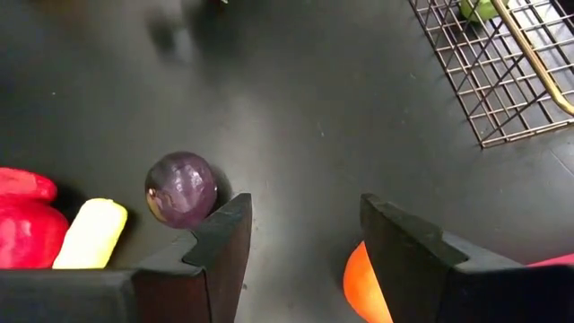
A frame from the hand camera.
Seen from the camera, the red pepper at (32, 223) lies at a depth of 9.5 in.
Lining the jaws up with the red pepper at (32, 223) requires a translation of 8.7 in to the left and 3.1 in down.
